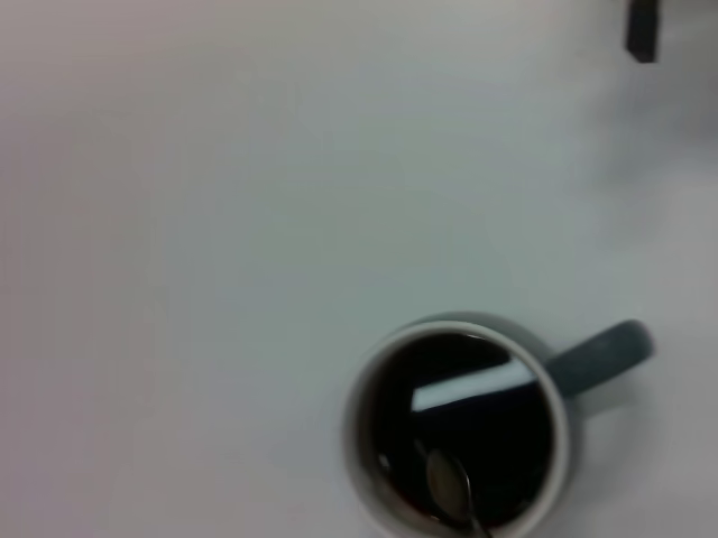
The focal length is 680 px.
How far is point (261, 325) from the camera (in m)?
0.350
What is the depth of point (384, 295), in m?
0.333
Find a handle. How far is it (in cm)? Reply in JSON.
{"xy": [599, 359], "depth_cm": 24.1}
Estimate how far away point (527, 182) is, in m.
0.321
